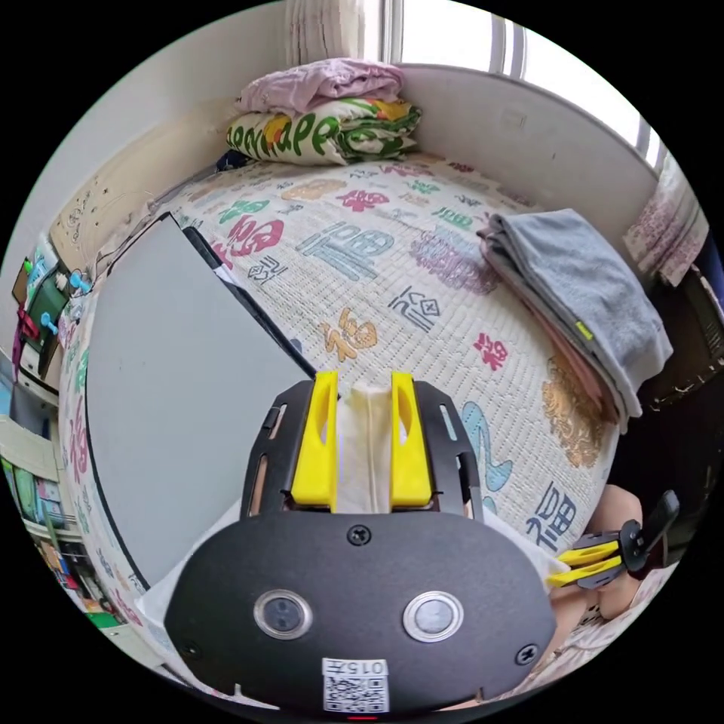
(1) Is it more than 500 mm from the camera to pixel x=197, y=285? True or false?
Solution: false
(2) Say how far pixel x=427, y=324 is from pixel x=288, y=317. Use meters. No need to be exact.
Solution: 0.19 m
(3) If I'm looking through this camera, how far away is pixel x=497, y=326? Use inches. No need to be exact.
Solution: 11 in
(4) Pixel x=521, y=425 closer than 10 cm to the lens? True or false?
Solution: false
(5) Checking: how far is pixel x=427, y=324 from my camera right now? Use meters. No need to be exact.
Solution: 0.27 m
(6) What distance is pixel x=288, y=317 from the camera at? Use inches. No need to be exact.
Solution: 11 in
